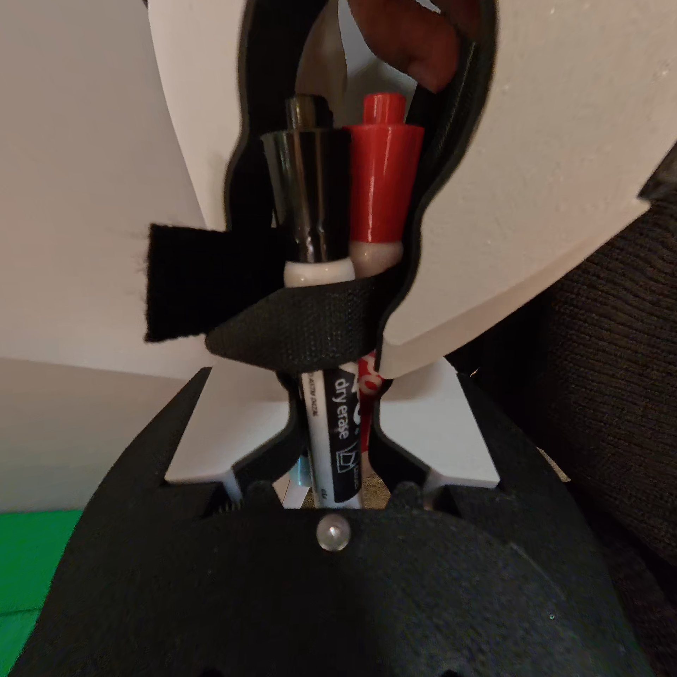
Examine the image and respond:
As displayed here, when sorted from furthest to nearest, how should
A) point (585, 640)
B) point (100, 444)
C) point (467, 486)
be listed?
point (100, 444), point (467, 486), point (585, 640)

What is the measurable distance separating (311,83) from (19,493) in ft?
0.745

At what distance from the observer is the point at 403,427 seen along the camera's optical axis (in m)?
0.074

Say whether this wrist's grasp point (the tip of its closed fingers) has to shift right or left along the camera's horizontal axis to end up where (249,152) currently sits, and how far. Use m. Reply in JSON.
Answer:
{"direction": "left", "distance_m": 0.017}

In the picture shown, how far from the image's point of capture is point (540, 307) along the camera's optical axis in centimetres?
19.1

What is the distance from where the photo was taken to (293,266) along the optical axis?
2.45 inches

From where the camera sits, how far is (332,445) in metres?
0.084

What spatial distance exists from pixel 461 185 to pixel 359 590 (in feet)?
0.207

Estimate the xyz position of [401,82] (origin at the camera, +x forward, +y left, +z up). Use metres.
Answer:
(0.132, -0.029, 0.119)

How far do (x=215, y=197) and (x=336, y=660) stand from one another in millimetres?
83

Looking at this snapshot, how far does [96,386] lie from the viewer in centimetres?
13.9

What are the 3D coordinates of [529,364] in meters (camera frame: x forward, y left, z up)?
(0.213, -0.143, -0.019)

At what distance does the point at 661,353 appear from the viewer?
0.160 meters

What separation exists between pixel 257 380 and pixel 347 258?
0.157ft

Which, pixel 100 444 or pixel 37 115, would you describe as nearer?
pixel 37 115

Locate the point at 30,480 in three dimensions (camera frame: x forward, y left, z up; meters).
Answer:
(0.146, 0.158, -0.073)

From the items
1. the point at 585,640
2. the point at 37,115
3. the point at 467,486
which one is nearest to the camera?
the point at 585,640

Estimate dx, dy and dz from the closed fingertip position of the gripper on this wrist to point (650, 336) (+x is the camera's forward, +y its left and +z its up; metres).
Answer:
(0.016, -0.178, -0.008)

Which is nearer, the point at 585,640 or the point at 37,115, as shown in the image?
the point at 585,640

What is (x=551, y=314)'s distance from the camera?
0.605ft

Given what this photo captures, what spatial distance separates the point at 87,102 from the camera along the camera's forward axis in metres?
0.103

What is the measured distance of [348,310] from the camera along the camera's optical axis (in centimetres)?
6.3

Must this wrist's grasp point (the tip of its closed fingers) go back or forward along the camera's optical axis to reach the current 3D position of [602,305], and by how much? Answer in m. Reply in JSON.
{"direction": "forward", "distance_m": 0.022}

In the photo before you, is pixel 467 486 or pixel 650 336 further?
pixel 650 336

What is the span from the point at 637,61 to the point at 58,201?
6.42 inches

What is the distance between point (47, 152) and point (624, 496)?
34.2cm

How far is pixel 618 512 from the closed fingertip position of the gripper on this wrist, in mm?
222
